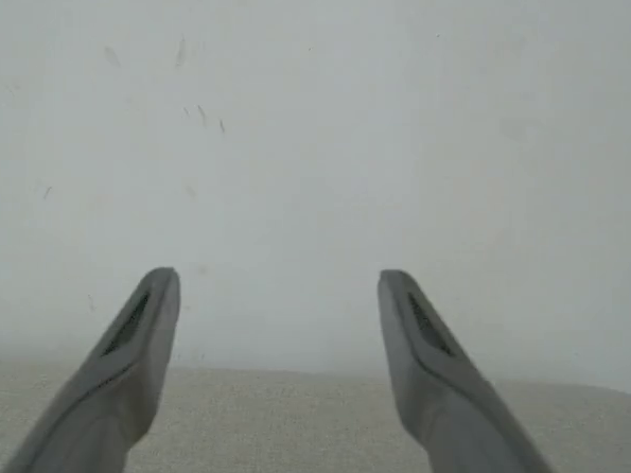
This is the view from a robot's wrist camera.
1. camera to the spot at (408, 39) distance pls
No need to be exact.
44 cm
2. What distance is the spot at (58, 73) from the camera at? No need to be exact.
46 cm
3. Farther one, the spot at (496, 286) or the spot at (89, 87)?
the spot at (496, 286)
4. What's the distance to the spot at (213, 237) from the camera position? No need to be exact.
53 cm
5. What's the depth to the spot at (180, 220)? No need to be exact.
52 cm
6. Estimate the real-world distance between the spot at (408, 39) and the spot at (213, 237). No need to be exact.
26 cm
